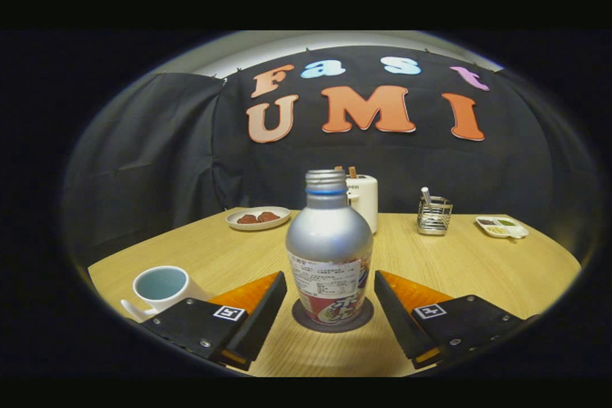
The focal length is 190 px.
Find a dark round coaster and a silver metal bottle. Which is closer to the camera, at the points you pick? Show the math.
Dark round coaster: pixel (332, 328), depth ~ 16.1 cm
Silver metal bottle: pixel (329, 249), depth ~ 12.6 cm
Depths: 12.6 < 16.1
Answer: silver metal bottle
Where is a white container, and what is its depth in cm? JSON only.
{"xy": [364, 201], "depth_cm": 39.6}
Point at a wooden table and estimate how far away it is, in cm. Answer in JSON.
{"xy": [467, 266], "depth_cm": 24.7}
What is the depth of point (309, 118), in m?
0.74
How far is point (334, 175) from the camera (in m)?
0.13
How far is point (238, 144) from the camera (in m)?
0.85
